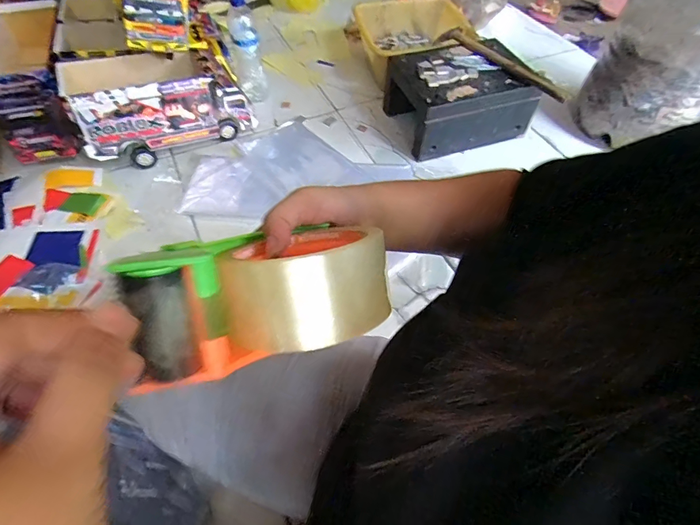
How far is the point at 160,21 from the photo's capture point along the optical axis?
0.710 m

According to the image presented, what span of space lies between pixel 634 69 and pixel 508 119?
243 mm

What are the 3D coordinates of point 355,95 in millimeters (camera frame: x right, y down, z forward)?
(14, -426, 1016)

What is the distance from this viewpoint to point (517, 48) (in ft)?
4.604

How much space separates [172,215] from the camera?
777 mm

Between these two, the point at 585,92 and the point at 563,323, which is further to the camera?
the point at 585,92

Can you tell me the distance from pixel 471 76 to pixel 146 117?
0.656m

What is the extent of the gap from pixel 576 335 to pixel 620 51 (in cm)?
82.0

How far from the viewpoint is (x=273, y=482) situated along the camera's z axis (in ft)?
1.354

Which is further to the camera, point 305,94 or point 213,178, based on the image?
point 305,94

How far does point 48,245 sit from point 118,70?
36.2 cm

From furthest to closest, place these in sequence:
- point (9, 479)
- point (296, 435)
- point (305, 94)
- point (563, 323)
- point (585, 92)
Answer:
point (305, 94) > point (585, 92) > point (296, 435) > point (563, 323) > point (9, 479)

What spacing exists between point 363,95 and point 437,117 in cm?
28.8

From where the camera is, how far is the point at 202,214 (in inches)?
30.82

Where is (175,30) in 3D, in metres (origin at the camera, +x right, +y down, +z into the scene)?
(-0.319, -0.424, 0.728)

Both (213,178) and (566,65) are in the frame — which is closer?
(213,178)

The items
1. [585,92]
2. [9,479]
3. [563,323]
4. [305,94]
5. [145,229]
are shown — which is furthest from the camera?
[305,94]

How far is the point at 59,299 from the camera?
2.211 feet

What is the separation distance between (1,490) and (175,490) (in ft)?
1.462

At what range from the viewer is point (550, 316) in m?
0.324

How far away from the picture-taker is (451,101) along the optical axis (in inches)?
31.14

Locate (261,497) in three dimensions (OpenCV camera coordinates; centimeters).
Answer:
(-9.5, 25.0, 42.4)

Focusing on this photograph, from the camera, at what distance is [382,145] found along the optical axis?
0.906 metres
